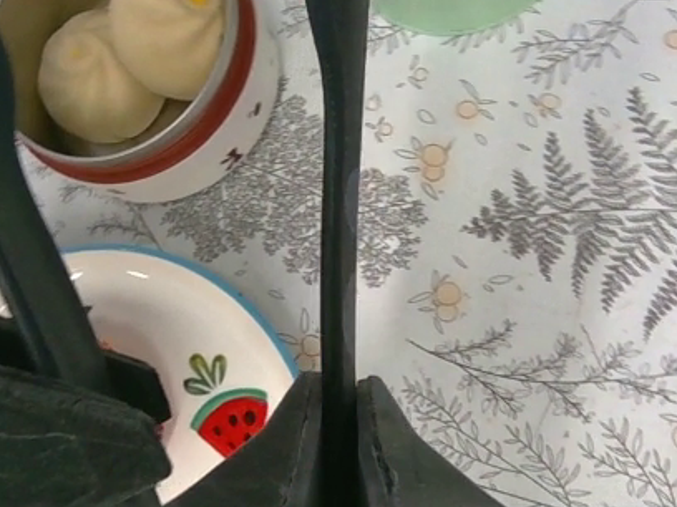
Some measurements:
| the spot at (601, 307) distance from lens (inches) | 11.0 |
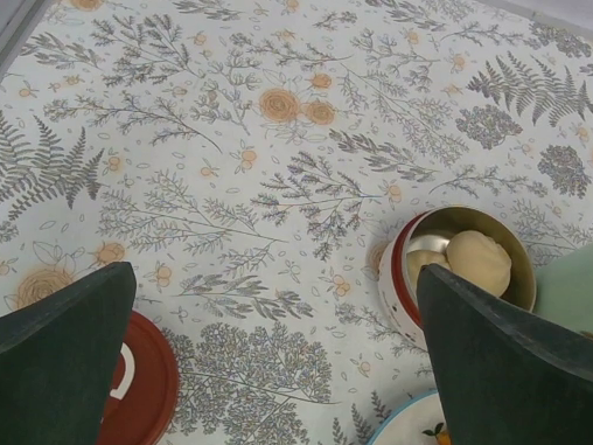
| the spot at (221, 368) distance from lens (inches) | 14.8 |
